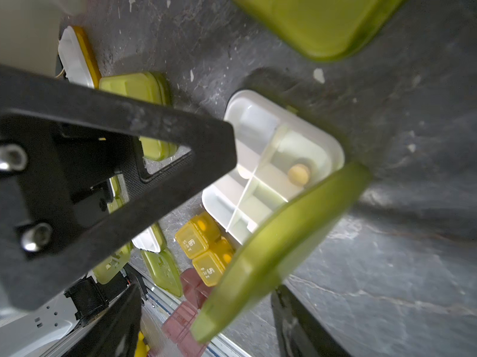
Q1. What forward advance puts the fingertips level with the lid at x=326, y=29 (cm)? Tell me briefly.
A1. Around 2.6 cm to go.

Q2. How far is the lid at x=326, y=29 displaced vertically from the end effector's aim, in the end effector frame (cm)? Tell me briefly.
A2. The lid at x=326, y=29 is 10.1 cm up.

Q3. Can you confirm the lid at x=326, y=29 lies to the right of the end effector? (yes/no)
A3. yes

